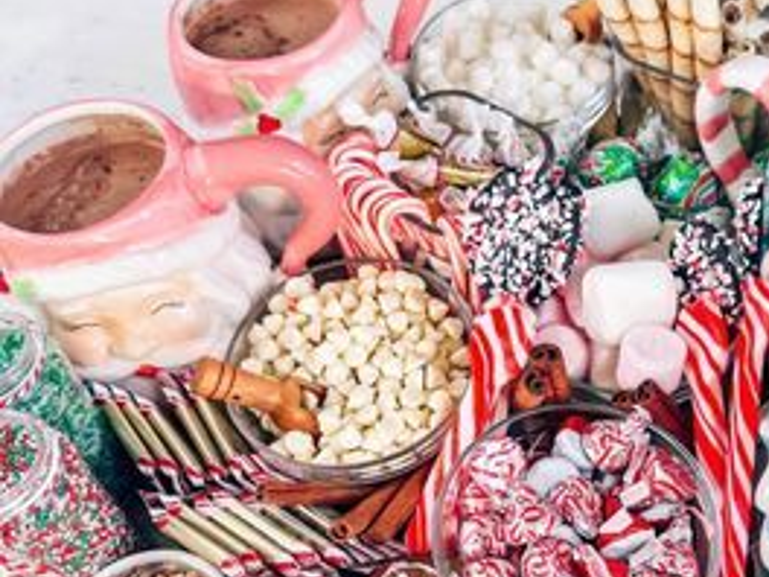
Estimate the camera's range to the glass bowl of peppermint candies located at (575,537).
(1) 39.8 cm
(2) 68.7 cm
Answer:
2
